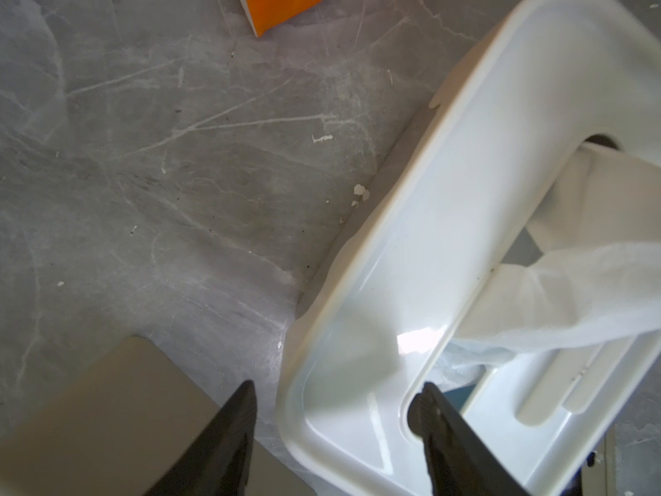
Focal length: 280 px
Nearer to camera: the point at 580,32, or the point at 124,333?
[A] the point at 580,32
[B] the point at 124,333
[A] the point at 580,32

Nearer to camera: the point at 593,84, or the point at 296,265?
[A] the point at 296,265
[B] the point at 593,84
[B] the point at 593,84

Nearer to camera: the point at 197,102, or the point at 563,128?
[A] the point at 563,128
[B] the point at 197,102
[A] the point at 563,128

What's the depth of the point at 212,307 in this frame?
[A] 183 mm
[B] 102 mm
[A] 183 mm

